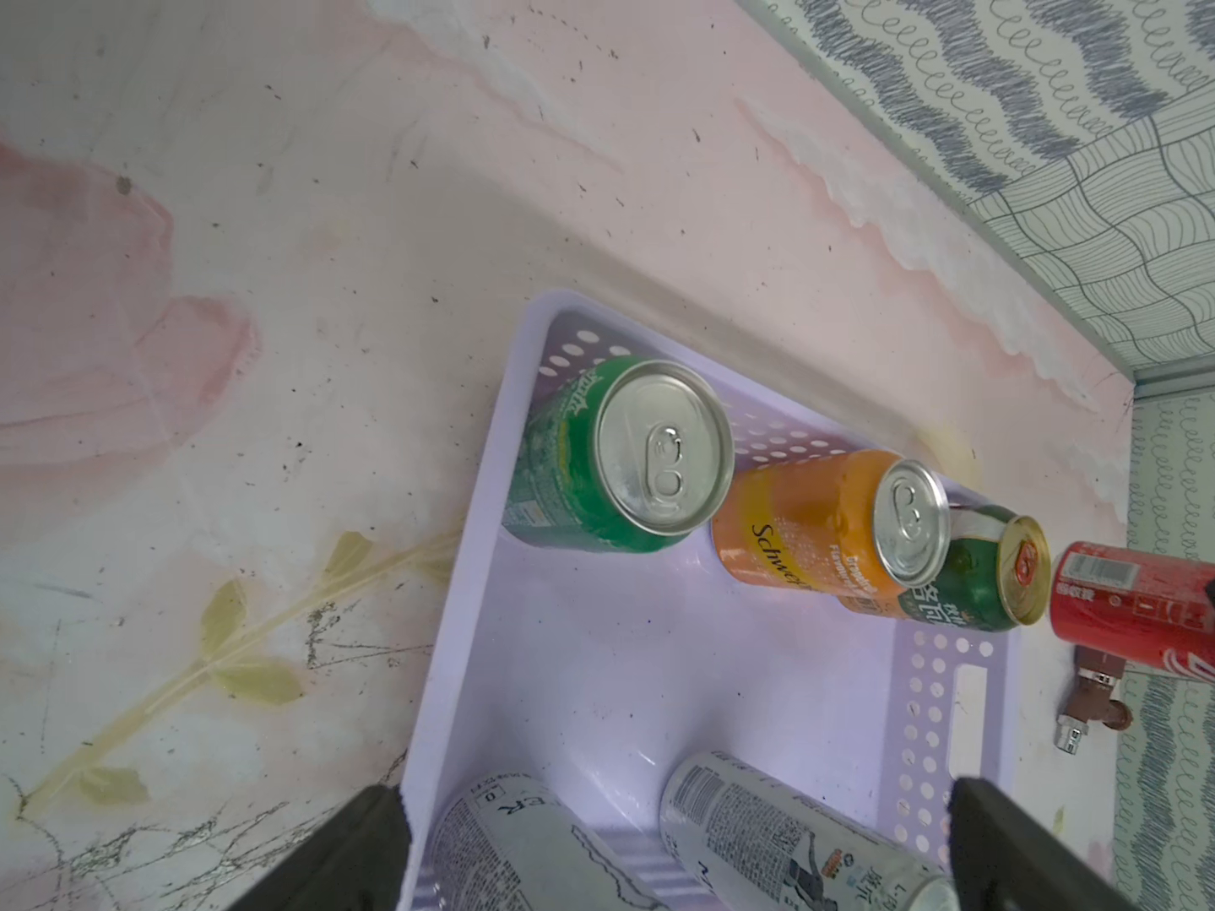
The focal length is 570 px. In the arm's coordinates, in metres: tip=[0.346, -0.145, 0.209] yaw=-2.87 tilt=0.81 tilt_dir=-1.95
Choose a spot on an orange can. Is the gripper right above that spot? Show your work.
Orange can: pixel (835, 525)
Going straight down, the gripper lands at: (446, 671)
Offset right in the picture: about 0.139 m
Offset up in the picture: about 0.060 m
Picture right, in the arm's axes = (cos(yaw), sin(yaw)) = (cos(-2.87), sin(-2.87)) = (-0.963, -0.268)
Picture up, in the arm's axes = (-sin(yaw), cos(yaw)) = (0.268, -0.963)
Move = offset right * picture right + offset up * picture up = 0.139 * (-0.963, -0.268) + 0.060 * (0.268, -0.963) = (-0.118, -0.095) m
New position = tip + move = (0.346, -0.145) + (-0.118, -0.095) = (0.228, -0.240) m
Length of the move = sqrt((-0.118)^2 + (-0.095)^2) = 0.151 m
Lined up (within 0.02 m)? 0.151 >= 0.02, so no
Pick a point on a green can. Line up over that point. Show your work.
Green can: pixel (621, 476)
Going straight down, the gripper lands at: (446, 671)
Offset right in the picture: about 0.027 m
Offset up in the picture: about 0.068 m
Picture right, in the arm's axes = (cos(yaw), sin(yaw)) = (cos(-2.87), sin(-2.87)) = (-0.963, -0.268)
Picture up, in the arm's axes = (-sin(yaw), cos(yaw)) = (0.268, -0.963)
Move = offset right * picture right + offset up * picture up = 0.027 * (-0.963, -0.268) + 0.068 * (0.268, -0.963) = (-0.008, -0.073) m
New position = tip + move = (0.346, -0.145) + (-0.008, -0.073) = (0.338, -0.218) m
Length of the move = sqrt((-0.008)^2 + (-0.073)^2) = 0.073 m
Lined up before moving (within 0.02 m)? 0.073 >= 0.02, so no
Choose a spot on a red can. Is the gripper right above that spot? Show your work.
Red can: pixel (1134, 606)
Going straight down, the gripper lands at: (446, 671)
Offset right in the picture: about 0.369 m
Offset up in the picture: about 0.022 m
Picture right, in the arm's axes = (cos(yaw), sin(yaw)) = (cos(-2.87), sin(-2.87)) = (-0.963, -0.268)
Picture up, in the arm's axes = (-sin(yaw), cos(yaw)) = (0.268, -0.963)
Move = offset right * picture right + offset up * picture up = 0.369 * (-0.963, -0.268) + 0.022 * (0.268, -0.963) = (-0.349, -0.120) m
New position = tip + move = (0.346, -0.145) + (-0.349, -0.120) = (-0.003, -0.265) m
Length of the move = sqrt((-0.349)^2 + (-0.120)^2) = 0.369 m
Lined up (within 0.02 m)? 0.369 >= 0.02, so no
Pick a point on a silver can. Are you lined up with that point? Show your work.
Silver can: pixel (858, 909)
Going straight down, the gripper lands at: (446, 671)
Offset right in the picture: about 0.116 m
Offset up in the picture: about -0.070 m
Picture right, in the arm's axes = (cos(yaw), sin(yaw)) = (cos(-2.87), sin(-2.87)) = (-0.963, -0.268)
Picture up, in the arm's axes = (-sin(yaw), cos(yaw)) = (0.268, -0.963)
Move = offset right * picture right + offset up * picture up = 0.116 * (-0.963, -0.268) + (-0.070) * (0.268, -0.963) = (-0.130, 0.036) m
New position = tip + move = (0.346, -0.145) + (-0.130, 0.036) = (0.216, -0.109) m
Length of the move = sqrt((-0.130)^2 + 0.036^2) = 0.135 m
Lined up (within 0.02 m)? 0.135 >= 0.02, so no
